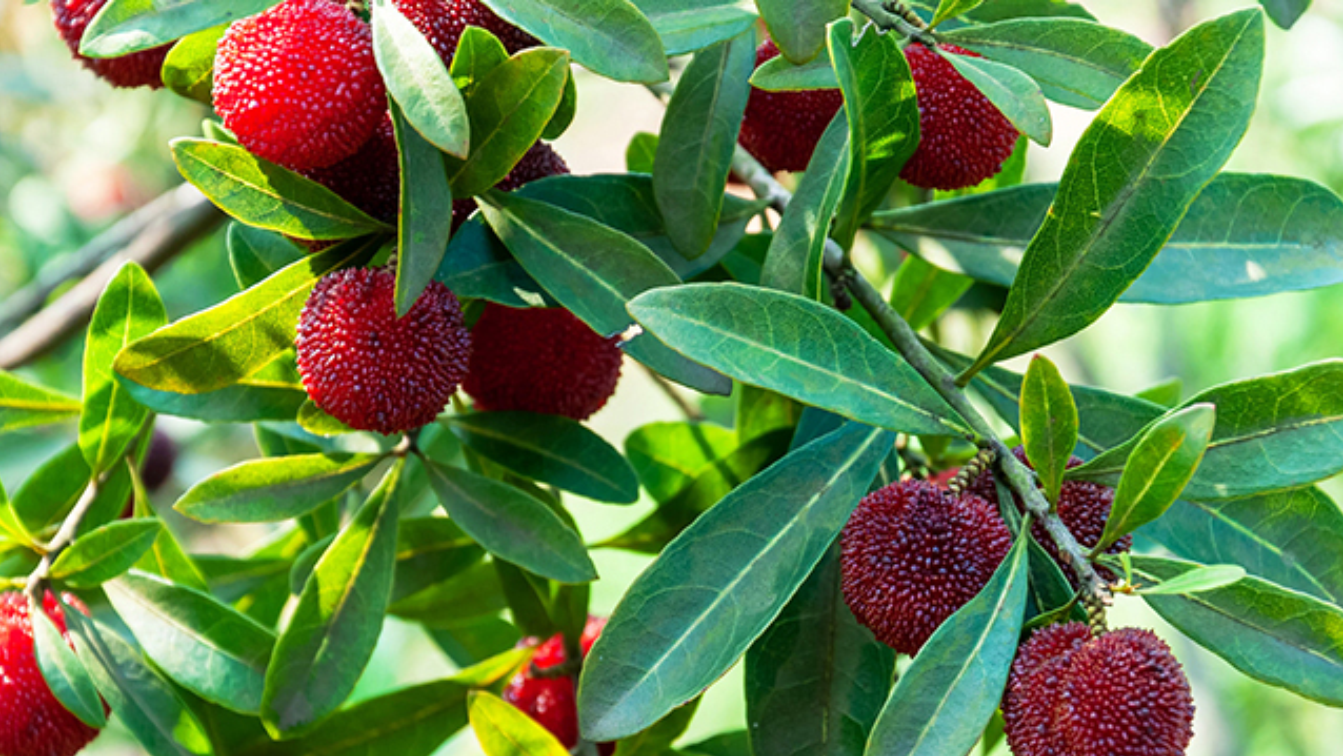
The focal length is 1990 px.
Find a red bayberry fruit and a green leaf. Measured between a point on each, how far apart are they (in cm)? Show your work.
Red bayberry fruit: at (1097, 712), depth ≈ 24.8 cm
Green leaf: at (1135, 180), depth ≈ 26.5 cm
Difference in the image plane ≈ 6.9 cm
Depth difference = 26.5 - 24.8 = 1.7 cm
Total distance = √(difference in the image plane² + depth difference²) = √(6.9² + 1.7²) = 7.1 cm
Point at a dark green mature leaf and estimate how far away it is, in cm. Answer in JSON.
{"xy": [1194, 253], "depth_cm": 30.1}
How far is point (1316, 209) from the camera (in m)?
0.293
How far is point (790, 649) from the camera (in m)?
0.288
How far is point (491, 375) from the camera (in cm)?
30.9
